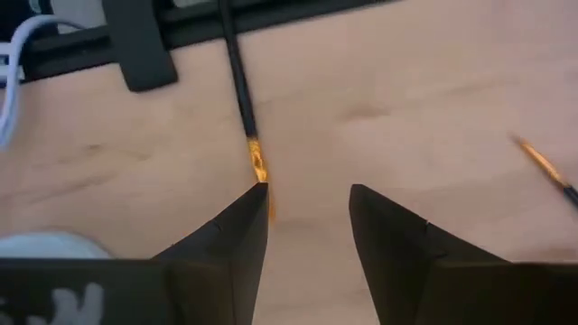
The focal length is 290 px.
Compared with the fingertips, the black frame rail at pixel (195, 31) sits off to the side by 59 mm left.
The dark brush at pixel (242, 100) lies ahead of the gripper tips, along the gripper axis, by 61 mm.
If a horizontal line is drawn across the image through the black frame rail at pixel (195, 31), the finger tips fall below it.
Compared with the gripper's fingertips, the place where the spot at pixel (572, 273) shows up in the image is lower.
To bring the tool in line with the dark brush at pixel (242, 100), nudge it left.
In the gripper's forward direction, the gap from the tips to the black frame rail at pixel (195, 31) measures 75 mm.
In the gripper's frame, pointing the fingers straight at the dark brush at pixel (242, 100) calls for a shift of 34 mm left and 33 mm up.
